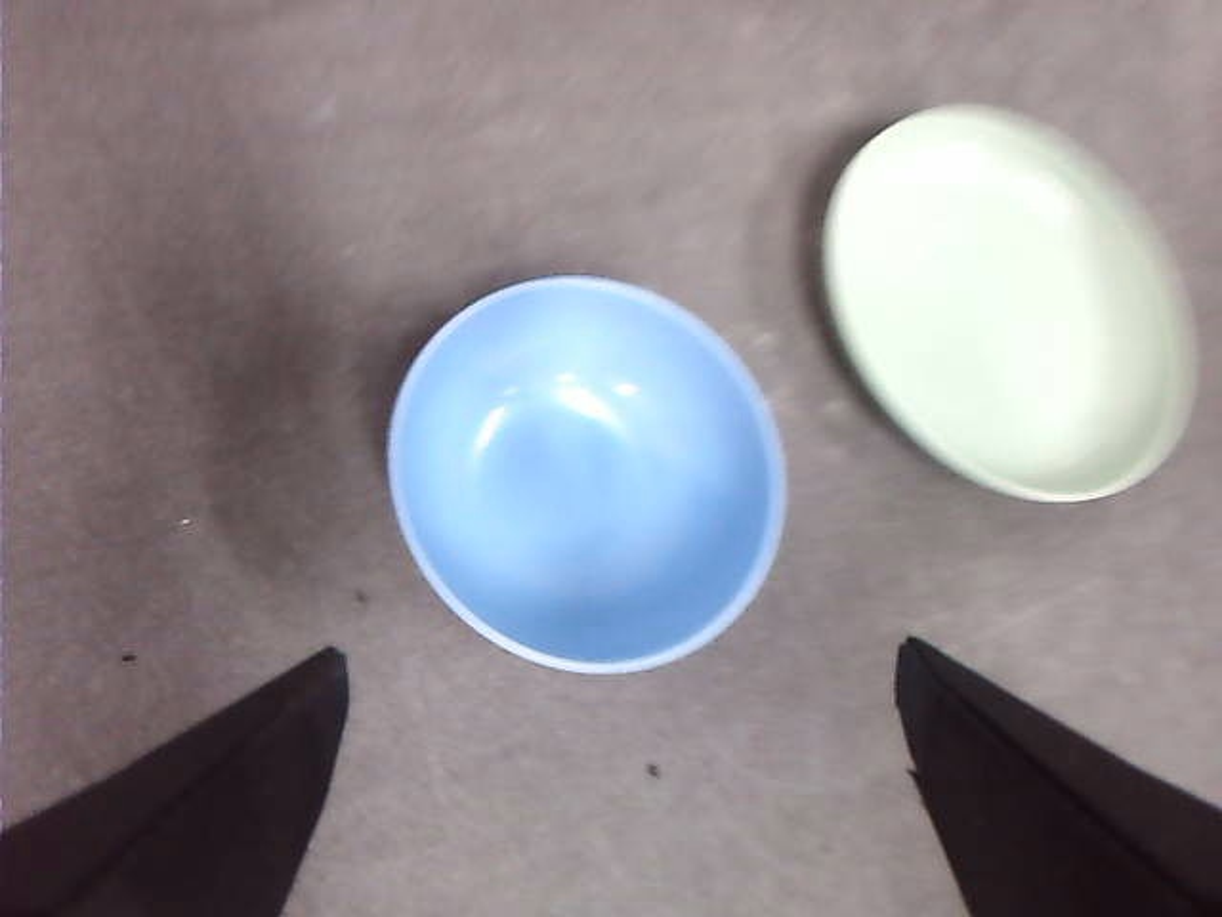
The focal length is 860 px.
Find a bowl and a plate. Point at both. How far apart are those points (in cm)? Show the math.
Bowl: at (587, 476), depth ≈ 33.9 cm
Plate: at (1011, 302), depth ≈ 43.7 cm
Offset in the image plane ≈ 22.5 cm
Depth offset = 43.7 - 33.9 = 9.8 cm
Distance = √(offset in the image plane² + depth offset²) = √(22.5² + 9.8²) = 24.5 cm
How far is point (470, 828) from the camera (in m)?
0.299
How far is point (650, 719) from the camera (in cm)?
32.9
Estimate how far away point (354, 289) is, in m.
0.337
